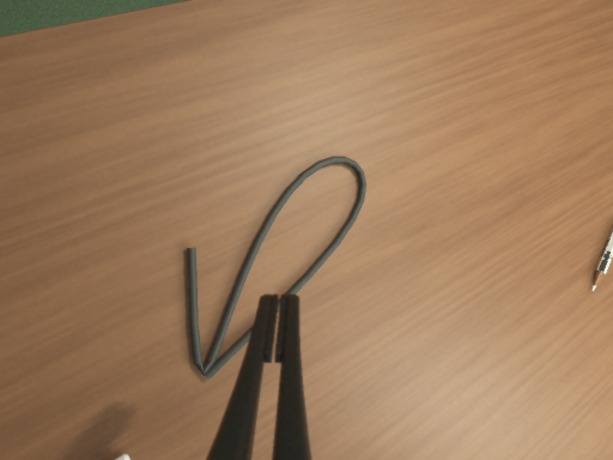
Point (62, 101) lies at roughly 21.5 cm from the camera.
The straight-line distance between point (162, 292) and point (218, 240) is 4.4 cm.
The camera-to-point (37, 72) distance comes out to 21.1 cm.
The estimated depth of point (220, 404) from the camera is 23.5 cm.
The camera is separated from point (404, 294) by 28.9 cm.
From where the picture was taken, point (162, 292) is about 22.7 cm away.
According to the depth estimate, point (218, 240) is 24.1 cm from the camera.
